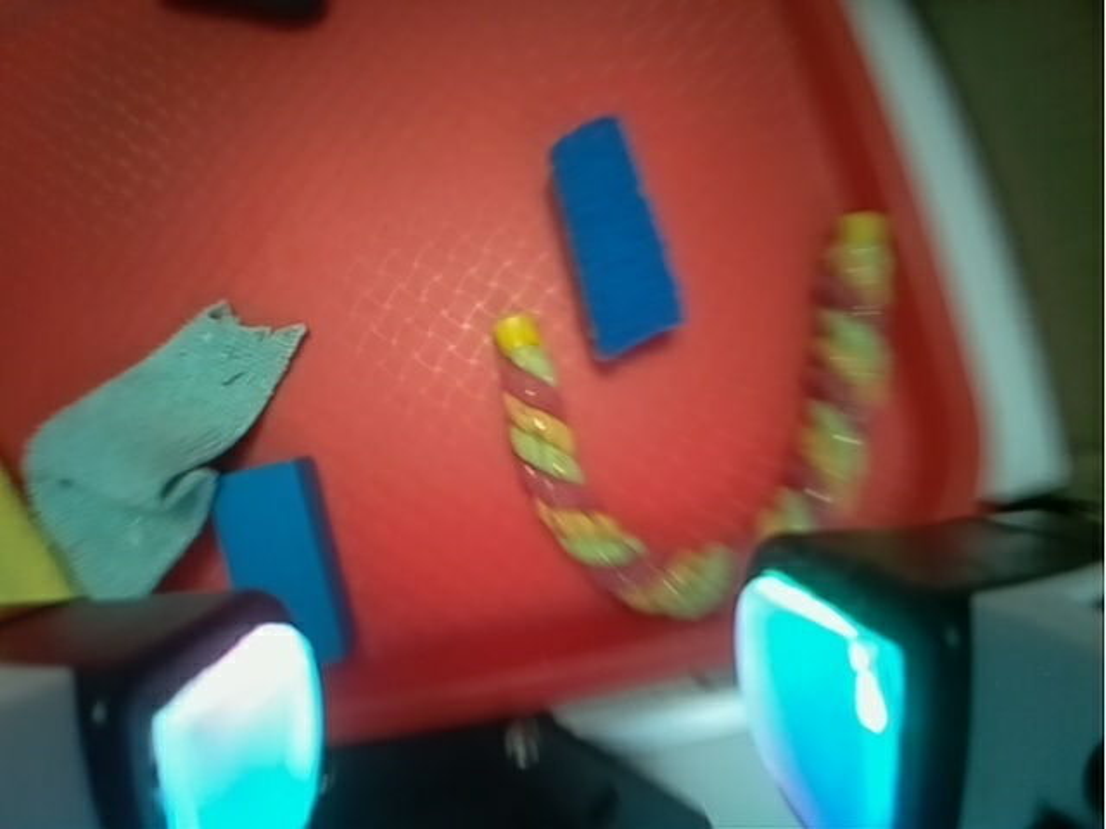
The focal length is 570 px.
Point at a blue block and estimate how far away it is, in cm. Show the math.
Location: (270, 513)
Edges: (233, 579), (334, 555)
Apparent size = √((334 − 233)² + (579 − 555)²) = 104 px
Real size ≈ 3.0 cm
Distance = focal length × real size / apparent size = 570 × 3.0 / 104 = 16.4 cm
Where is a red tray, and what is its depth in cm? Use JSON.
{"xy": [339, 177], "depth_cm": 18.3}
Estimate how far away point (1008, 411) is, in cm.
17.9
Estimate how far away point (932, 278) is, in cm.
16.5
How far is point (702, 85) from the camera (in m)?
0.184
